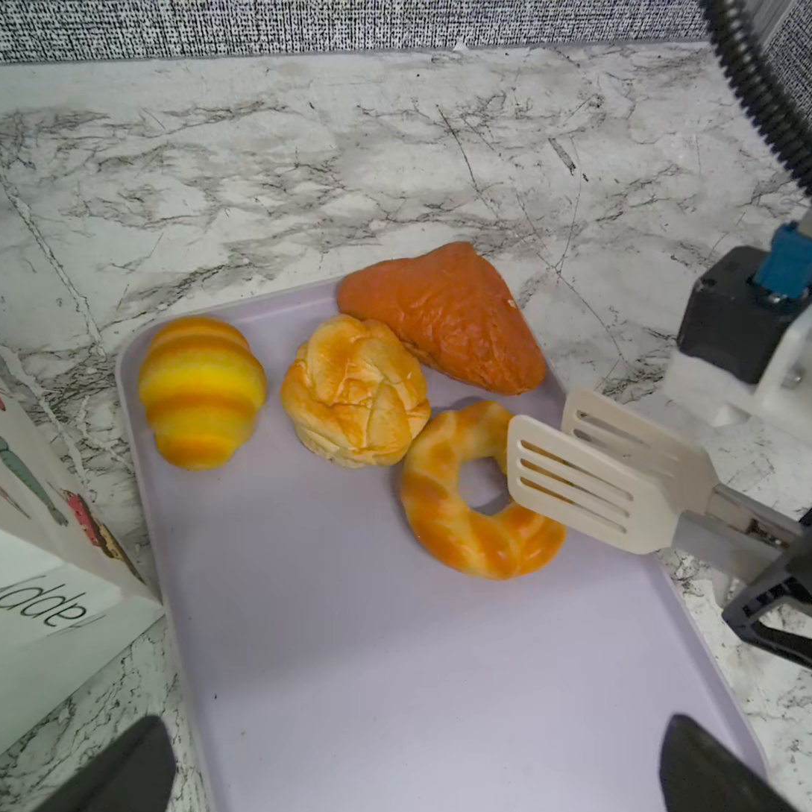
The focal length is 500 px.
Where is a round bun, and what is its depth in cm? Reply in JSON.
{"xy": [353, 389], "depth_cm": 27.8}
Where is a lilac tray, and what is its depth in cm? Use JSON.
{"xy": [432, 716], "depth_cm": 26.1}
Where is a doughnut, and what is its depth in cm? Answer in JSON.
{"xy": [502, 545], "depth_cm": 27.8}
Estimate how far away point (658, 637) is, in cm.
29.3
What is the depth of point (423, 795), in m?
0.25
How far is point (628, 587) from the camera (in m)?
0.30
